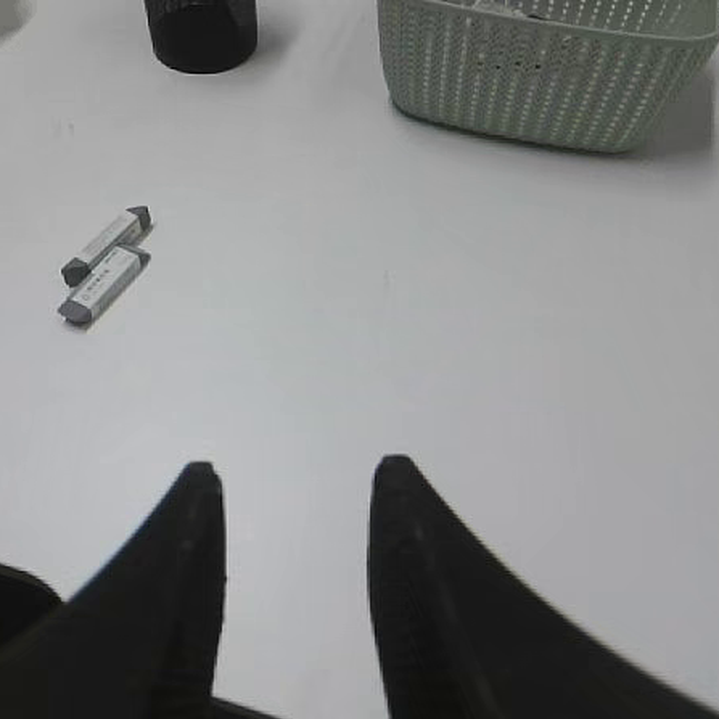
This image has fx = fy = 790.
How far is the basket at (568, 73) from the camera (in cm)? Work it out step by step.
Real size ≈ 17.1 cm
Opposite edges: (385, 76), (692, 76)
Size in pixels = 692 − 385 = 307 px
Depth = focal length × real size ÷ size in pixels = 790 × 17.1 ÷ 307 = 44.0 cm
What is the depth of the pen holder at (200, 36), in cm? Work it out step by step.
Real size ≈ 7.0 cm
Opposite edges: (152, 36), (256, 36)
Size in pixels = 256 − 152 = 104 px
Depth = focal length × real size ÷ size in pixels = 790 × 7.0 ÷ 104 = 53.2 cm
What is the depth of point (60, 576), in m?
0.327
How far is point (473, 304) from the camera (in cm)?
41.0
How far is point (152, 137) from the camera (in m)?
0.491
